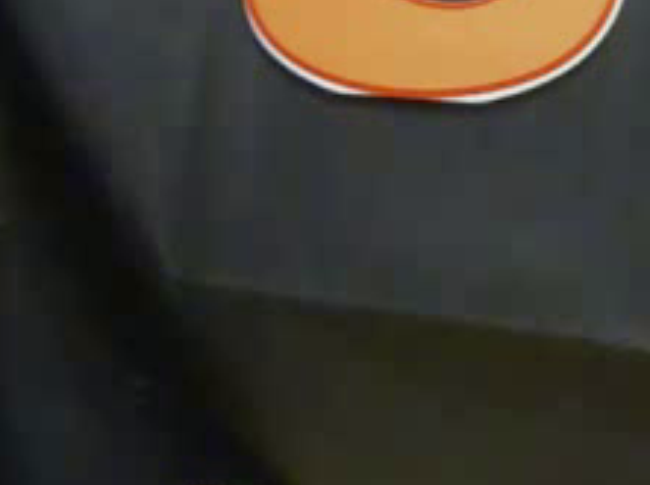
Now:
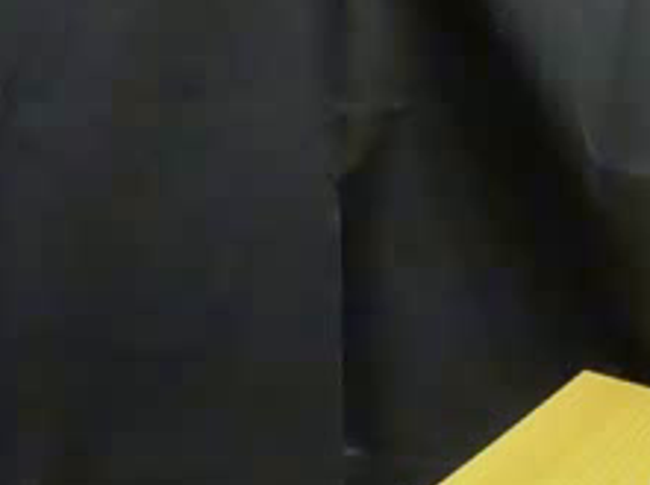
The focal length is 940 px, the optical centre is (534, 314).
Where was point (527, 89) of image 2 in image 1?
[100, 195]
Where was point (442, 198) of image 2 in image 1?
[37, 314]
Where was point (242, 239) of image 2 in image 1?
out of view
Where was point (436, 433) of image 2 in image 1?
out of view
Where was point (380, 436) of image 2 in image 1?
out of view
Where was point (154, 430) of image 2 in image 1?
out of view
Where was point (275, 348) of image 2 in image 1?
out of view
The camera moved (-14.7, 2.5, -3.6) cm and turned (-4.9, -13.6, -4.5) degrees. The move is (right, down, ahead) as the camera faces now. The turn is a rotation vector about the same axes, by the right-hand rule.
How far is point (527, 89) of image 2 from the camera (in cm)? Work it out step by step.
Match in image 1: (100, 195)
Lens distortion: too large to triangulate
Estimated depth ~ 72.3 cm
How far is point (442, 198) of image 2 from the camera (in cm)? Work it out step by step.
Match in image 1: (37, 314)
Lens distortion: too large to triangulate
Estimated depth ~ 79.5 cm
